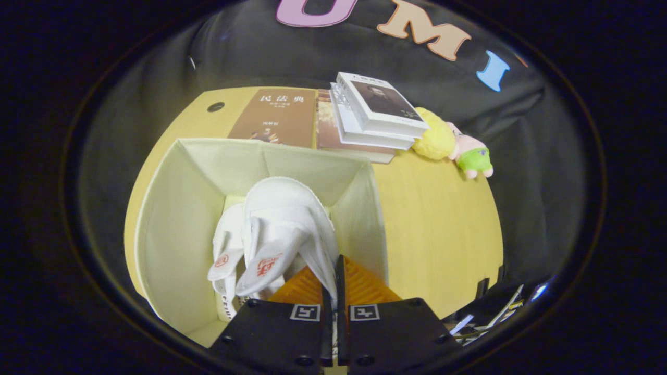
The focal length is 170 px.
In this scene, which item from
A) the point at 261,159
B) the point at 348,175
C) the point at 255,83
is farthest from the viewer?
the point at 255,83

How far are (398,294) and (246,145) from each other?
1.173 ft

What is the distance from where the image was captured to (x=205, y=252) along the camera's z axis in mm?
180

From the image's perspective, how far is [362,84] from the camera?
1.214 ft

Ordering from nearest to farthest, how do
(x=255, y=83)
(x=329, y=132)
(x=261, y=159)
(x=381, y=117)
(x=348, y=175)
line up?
(x=261, y=159) < (x=348, y=175) < (x=381, y=117) < (x=329, y=132) < (x=255, y=83)

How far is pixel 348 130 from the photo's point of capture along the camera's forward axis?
305mm

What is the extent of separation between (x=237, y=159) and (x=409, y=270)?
0.35m

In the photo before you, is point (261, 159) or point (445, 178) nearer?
point (261, 159)

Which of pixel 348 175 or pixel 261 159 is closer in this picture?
pixel 261 159

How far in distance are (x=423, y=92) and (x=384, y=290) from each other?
0.83 metres

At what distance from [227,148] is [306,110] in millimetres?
281

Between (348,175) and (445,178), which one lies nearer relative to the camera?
(348,175)

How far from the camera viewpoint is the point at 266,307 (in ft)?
0.20

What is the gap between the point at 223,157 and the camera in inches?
6.02

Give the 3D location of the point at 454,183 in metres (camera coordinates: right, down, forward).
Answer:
(0.352, -0.037, 0.429)

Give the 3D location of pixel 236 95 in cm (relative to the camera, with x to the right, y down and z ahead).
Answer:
(-32.7, -36.9, 39.2)

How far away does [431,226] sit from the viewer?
0.34 m

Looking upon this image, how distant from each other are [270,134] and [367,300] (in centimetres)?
33.3

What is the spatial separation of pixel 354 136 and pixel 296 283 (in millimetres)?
301

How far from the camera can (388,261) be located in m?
0.28

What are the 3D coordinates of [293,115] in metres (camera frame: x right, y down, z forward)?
(-0.099, -0.201, 0.337)

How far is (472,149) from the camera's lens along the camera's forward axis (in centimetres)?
40.8

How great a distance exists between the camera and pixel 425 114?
397 millimetres
